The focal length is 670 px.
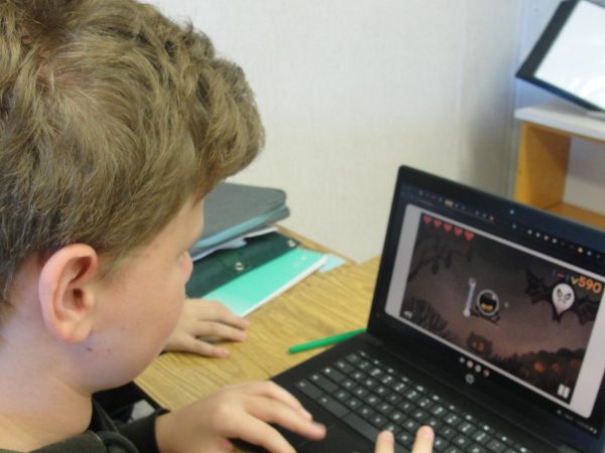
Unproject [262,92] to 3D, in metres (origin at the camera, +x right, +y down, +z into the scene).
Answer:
(-0.09, -0.32, 1.60)

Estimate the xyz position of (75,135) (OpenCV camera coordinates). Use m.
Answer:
(-0.16, -0.07, 0.49)

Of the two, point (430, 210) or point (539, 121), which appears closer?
point (430, 210)

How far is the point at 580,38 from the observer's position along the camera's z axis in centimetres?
180

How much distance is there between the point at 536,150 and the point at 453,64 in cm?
37

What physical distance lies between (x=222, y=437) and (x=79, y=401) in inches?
7.2

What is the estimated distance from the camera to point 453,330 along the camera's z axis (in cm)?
80

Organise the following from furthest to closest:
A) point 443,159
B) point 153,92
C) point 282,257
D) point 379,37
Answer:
point 443,159 > point 379,37 > point 282,257 > point 153,92

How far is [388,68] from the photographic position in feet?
6.11

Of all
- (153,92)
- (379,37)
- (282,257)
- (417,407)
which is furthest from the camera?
(379,37)

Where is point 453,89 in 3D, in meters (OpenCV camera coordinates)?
(0.47, -0.42, 2.08)

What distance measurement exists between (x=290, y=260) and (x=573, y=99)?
100 centimetres

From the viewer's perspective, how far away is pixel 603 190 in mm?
2244

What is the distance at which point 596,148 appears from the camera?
7.24 feet

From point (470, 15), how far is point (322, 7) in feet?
1.93

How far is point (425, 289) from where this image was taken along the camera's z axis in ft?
2.71

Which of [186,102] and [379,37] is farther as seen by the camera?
[379,37]

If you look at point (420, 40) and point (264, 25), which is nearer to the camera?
point (264, 25)

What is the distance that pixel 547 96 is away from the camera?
2.25 m

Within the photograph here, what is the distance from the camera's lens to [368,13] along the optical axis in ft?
5.74

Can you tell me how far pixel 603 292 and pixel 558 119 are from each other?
1.24 m

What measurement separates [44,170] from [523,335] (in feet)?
1.71

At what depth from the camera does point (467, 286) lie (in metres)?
0.78
